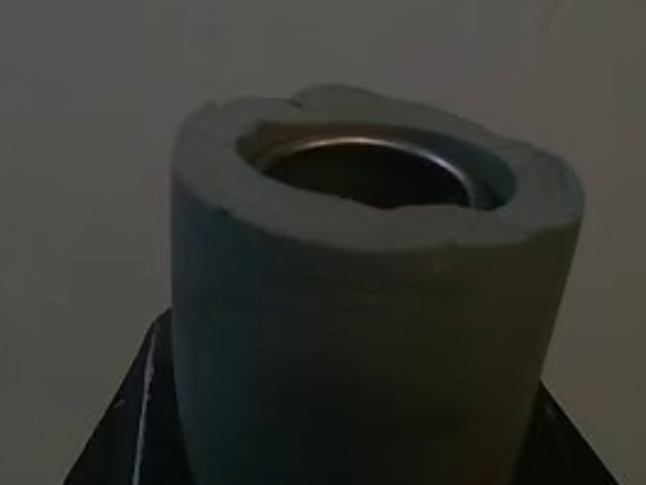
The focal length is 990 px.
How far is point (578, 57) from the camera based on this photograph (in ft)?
1.664

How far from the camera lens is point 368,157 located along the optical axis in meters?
0.081

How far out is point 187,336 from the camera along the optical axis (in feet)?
0.228

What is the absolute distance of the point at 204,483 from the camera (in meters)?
0.070

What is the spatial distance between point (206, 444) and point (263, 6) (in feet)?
1.624

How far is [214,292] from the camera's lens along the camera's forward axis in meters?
0.065

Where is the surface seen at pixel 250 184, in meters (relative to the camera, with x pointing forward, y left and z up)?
(0.068, 0.005, 0.004)

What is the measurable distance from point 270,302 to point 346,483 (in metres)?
0.013

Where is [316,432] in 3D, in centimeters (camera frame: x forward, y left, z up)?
(6.5, 0.1, -1.2)

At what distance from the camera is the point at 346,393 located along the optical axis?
0.211 feet

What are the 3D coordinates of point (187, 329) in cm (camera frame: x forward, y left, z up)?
(6.9, 0.9, -0.6)

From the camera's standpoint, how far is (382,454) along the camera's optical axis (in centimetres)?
6.6

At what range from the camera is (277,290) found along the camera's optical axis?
0.206 ft

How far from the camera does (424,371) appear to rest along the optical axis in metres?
0.065
